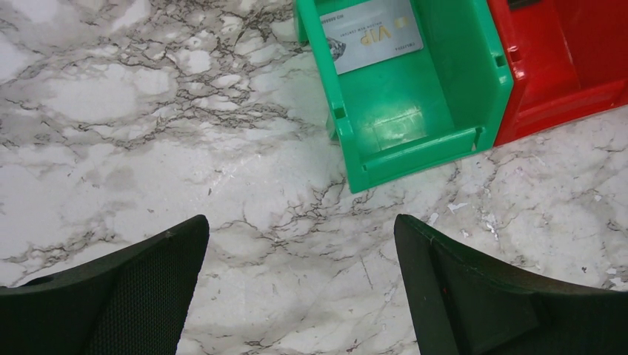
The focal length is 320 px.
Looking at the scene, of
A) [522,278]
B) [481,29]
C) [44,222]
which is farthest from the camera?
[44,222]

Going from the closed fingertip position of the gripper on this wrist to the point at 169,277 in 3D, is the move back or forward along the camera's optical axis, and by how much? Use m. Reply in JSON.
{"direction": "back", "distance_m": 0.041}

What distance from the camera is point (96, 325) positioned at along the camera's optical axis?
0.237 feet

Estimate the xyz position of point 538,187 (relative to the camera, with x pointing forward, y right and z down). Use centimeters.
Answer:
(28.8, 20.0, 0.5)

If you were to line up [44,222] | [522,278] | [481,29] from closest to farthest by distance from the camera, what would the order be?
[522,278], [481,29], [44,222]

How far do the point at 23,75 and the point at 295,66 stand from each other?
0.244m

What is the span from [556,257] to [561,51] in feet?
0.615

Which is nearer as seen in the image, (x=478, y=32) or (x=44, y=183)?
(x=478, y=32)

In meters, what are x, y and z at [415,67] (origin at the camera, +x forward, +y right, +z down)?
(0.286, 0.088, -0.102)

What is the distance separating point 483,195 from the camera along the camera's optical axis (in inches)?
11.31

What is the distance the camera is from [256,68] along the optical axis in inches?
11.27

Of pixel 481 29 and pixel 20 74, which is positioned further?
pixel 20 74

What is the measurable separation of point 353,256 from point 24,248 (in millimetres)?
294

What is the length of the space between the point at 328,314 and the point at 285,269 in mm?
56

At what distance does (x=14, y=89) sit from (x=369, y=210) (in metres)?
0.335

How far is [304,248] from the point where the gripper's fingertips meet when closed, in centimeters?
14.2

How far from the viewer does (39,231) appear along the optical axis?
0.283 m

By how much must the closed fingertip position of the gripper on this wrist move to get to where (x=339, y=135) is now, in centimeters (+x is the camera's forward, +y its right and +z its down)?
(6.0, 2.2, -4.8)

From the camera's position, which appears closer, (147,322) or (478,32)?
(147,322)

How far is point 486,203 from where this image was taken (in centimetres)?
28.7

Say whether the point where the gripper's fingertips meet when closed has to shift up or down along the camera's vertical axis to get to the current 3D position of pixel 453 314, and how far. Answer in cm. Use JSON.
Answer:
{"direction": "down", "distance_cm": 1.9}

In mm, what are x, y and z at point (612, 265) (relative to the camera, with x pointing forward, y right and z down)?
(288, 268, 76)

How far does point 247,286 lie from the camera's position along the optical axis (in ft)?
0.934

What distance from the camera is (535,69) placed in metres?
0.288

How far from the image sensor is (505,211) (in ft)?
0.943

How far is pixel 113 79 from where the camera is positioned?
0.285m

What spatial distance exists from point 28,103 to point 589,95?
0.470 meters
